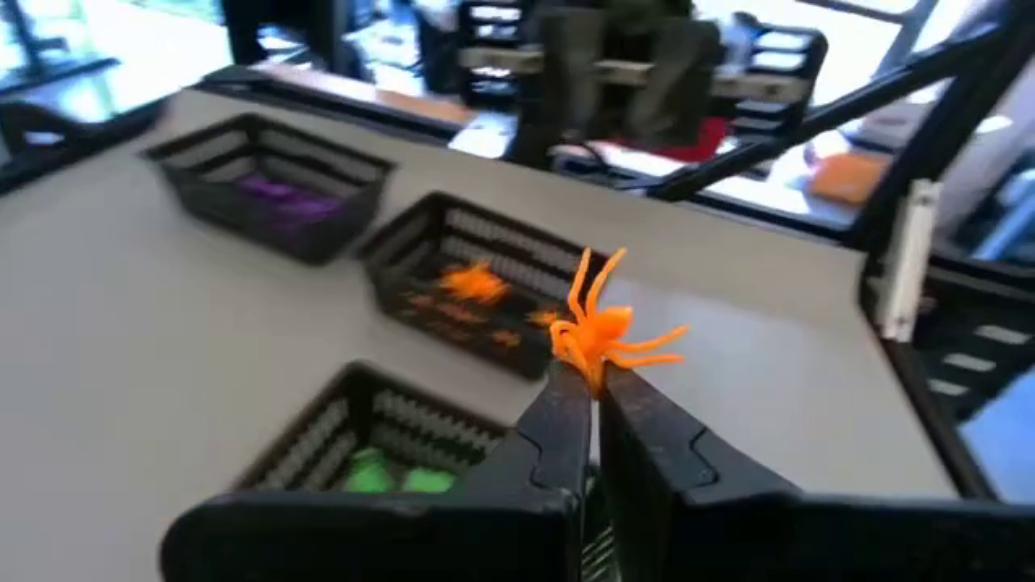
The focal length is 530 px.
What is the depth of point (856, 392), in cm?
40.6
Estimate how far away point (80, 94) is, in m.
2.234
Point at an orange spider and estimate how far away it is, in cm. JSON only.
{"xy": [473, 283], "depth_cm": 39.6}
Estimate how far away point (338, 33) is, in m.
1.981
